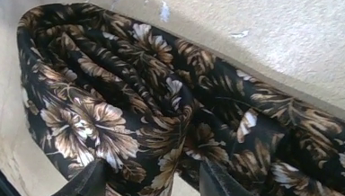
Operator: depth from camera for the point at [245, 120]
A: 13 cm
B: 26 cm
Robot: A
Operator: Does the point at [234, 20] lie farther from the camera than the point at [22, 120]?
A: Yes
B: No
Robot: B
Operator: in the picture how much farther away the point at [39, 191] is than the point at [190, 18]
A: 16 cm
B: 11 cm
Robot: A
